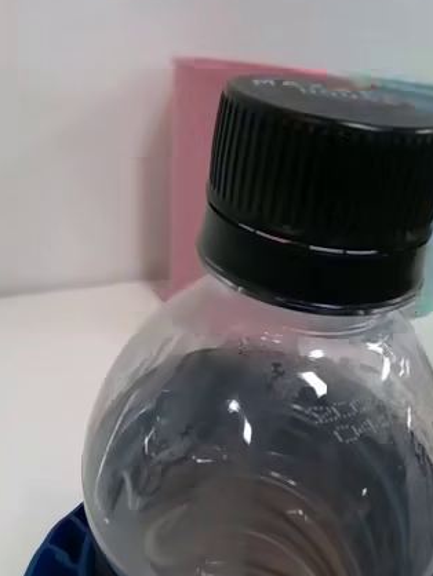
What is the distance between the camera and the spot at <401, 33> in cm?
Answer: 60.6 cm.
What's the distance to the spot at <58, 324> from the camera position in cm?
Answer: Around 50.9 cm.
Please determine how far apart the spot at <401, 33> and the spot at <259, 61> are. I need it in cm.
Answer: About 17.8 cm, straight-line.
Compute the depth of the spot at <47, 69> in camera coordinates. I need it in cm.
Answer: Around 48.3 cm.
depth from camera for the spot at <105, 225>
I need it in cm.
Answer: 55.6 cm, roughly.
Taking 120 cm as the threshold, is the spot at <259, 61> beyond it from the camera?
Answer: no
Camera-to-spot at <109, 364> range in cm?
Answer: The depth is 45.4 cm.
